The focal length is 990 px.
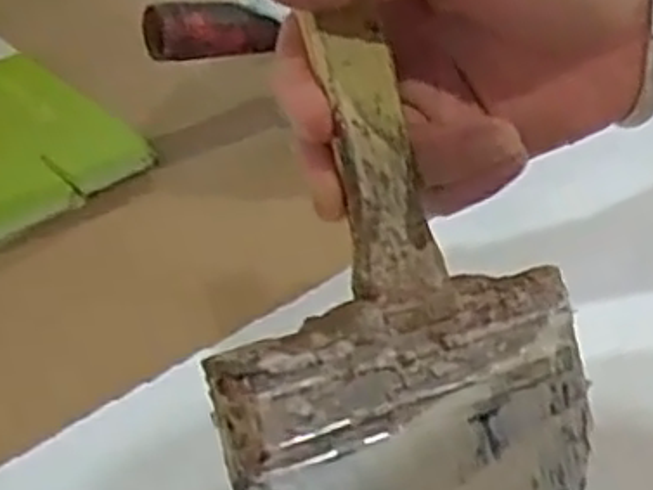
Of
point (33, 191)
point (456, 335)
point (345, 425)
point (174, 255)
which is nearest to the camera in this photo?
point (345, 425)

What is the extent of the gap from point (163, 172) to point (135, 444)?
0.236m

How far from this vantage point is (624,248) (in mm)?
477

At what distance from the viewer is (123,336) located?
533mm

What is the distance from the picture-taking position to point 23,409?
1.797 ft

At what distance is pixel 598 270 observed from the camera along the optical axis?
467 mm

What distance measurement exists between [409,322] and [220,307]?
0.936 feet

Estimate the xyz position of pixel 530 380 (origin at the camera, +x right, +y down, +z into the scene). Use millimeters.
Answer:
(59, 40, 285)

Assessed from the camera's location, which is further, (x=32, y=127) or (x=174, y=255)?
(x=32, y=127)

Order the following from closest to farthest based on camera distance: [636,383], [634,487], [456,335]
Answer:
[456,335], [634,487], [636,383]

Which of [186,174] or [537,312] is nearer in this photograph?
[537,312]

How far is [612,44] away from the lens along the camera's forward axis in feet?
0.896

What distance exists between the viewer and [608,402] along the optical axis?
1.314 ft

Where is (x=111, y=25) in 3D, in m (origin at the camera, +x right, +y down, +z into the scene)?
(-0.216, -0.228, 1.084)

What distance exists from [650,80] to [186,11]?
1.036 ft

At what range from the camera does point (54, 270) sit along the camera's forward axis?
0.522 meters

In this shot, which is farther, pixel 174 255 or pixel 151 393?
pixel 174 255

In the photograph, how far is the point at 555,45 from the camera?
27.5 centimetres

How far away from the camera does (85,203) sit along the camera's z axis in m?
0.609

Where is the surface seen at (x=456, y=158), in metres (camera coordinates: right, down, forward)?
(0.036, -0.024, 0.272)

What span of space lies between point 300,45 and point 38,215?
36.7 centimetres

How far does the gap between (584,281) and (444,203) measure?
0.193 meters

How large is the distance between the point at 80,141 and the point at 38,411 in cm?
16.6
